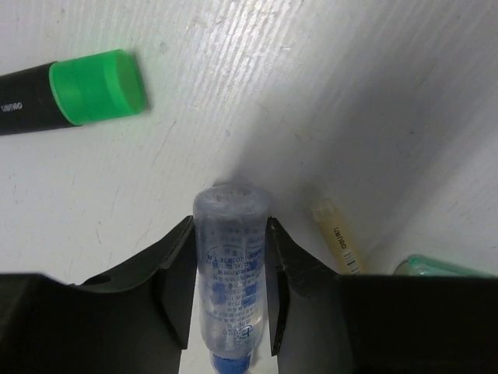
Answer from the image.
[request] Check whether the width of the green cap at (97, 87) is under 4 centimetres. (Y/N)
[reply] Y.
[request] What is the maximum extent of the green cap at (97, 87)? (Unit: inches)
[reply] 1.4
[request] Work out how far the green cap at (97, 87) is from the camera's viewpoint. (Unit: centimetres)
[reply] 12.2
